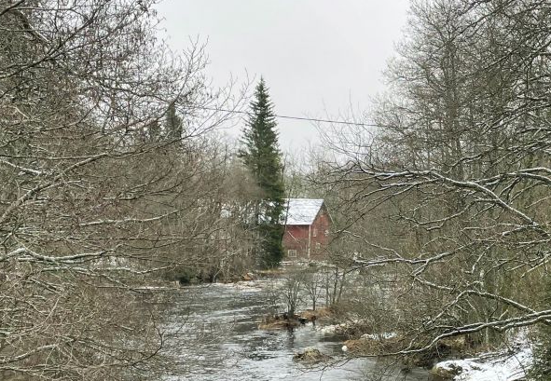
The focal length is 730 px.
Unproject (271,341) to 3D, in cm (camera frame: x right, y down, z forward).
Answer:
(-11, 505, 2431)

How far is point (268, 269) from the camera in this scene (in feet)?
156

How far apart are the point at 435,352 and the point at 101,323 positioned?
1255 centimetres

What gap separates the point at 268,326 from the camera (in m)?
27.2

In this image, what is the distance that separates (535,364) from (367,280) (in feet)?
29.5

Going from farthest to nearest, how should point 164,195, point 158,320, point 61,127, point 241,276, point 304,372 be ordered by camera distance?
point 241,276
point 304,372
point 158,320
point 164,195
point 61,127

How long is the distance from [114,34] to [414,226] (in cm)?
699

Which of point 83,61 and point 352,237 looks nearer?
point 83,61

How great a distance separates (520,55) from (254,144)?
38.7m

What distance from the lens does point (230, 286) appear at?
39.6 metres

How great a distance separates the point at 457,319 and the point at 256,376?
9.30 meters

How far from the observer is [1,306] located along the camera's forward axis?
7.67 meters

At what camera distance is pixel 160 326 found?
14348 millimetres

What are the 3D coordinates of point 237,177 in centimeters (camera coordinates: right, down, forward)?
(-220, -71, 4545)

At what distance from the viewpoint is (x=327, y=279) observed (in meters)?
30.5

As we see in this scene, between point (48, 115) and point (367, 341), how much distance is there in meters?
7.43

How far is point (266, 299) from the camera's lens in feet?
111

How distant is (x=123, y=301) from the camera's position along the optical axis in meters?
11.3

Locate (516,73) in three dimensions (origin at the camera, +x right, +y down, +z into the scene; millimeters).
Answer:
(3511, -1710, 10499)

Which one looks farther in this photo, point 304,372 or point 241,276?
point 241,276

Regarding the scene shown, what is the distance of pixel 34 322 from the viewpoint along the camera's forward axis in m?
7.14

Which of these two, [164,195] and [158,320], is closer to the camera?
[164,195]

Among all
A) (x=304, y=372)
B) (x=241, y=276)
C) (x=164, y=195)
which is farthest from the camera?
(x=241, y=276)
